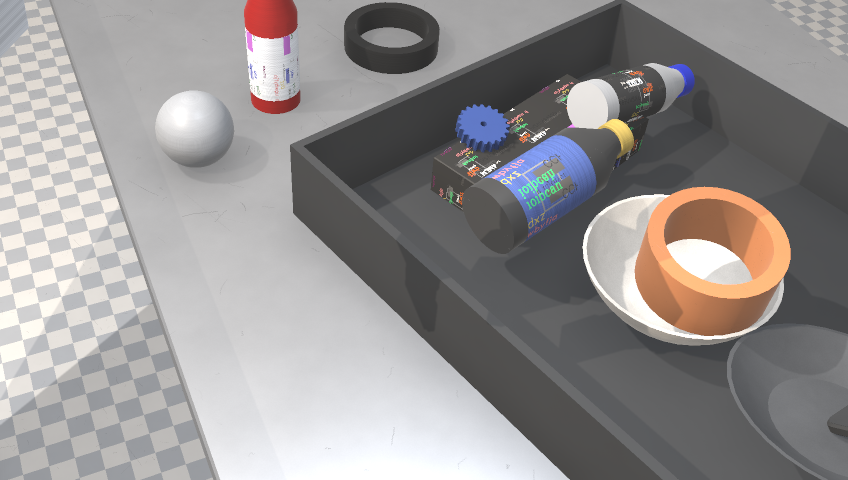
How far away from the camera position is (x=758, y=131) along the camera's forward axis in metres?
0.862

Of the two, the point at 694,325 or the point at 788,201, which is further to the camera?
the point at 788,201

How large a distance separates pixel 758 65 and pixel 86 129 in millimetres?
1701

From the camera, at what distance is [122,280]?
1892mm

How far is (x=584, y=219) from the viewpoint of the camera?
80.0 centimetres

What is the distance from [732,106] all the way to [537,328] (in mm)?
326

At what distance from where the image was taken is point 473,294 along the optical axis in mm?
730

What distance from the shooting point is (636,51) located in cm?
93.5

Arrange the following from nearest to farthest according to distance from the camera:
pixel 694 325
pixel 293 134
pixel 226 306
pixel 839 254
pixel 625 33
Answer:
1. pixel 694 325
2. pixel 226 306
3. pixel 839 254
4. pixel 293 134
5. pixel 625 33

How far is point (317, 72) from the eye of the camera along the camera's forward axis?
0.935m

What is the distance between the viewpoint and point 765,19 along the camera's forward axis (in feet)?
3.496

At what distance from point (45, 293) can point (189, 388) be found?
1.339 meters

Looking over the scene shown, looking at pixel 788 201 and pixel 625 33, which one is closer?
pixel 788 201

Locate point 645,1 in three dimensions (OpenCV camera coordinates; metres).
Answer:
(0.258, -0.278, 1.077)

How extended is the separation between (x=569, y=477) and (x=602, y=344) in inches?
4.75

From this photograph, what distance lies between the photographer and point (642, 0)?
107.9 centimetres

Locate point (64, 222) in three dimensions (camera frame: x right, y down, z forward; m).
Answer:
(-0.777, -0.038, 1.999)
